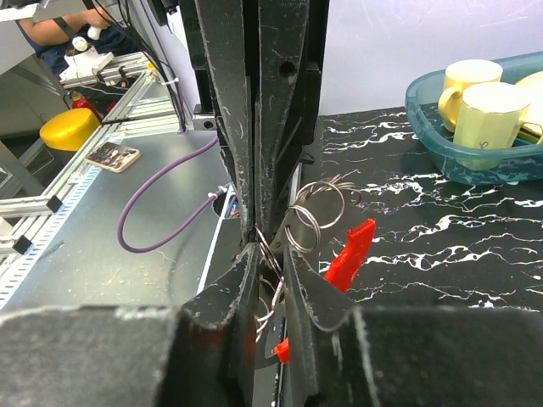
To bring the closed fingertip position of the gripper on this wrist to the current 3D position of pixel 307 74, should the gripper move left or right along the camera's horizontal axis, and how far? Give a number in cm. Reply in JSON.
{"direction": "right", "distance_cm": 2.0}

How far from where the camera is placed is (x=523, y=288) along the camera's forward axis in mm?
381

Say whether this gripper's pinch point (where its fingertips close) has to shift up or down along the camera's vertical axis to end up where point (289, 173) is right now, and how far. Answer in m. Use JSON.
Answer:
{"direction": "up", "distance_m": 0.038}

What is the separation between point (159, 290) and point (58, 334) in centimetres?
49.1

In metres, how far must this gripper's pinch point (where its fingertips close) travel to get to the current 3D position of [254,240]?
0.012

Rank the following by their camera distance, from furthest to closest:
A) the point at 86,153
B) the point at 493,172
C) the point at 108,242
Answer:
the point at 86,153
the point at 108,242
the point at 493,172

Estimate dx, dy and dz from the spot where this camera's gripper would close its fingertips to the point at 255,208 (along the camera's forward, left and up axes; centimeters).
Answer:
(0.7, 0.7, 1.9)

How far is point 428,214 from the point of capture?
1.583ft

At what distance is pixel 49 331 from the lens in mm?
33

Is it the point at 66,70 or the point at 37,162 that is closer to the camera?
the point at 66,70

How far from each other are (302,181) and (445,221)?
23.8 centimetres

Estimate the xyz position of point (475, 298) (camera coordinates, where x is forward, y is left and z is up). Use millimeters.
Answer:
(385, -235, -107)

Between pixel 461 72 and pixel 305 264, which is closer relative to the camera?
pixel 305 264

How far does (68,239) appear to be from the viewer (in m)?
0.614

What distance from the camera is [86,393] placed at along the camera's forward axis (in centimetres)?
2.9

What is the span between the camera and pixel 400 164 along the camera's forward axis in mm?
568

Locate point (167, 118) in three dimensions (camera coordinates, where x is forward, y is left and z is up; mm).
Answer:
(870, 282, 233)

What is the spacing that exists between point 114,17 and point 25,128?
282.4 cm

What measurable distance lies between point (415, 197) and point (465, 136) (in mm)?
112

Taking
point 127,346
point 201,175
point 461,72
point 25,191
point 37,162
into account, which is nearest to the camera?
point 127,346

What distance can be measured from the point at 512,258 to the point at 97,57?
4.633 feet

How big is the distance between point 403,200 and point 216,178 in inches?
13.41

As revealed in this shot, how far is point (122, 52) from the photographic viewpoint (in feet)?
4.453

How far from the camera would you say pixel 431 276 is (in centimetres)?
41.6

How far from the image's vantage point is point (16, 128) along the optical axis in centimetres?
279.8

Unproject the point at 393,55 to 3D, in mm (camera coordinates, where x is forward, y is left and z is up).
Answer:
(673, -241, 309)

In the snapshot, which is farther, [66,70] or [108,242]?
[66,70]
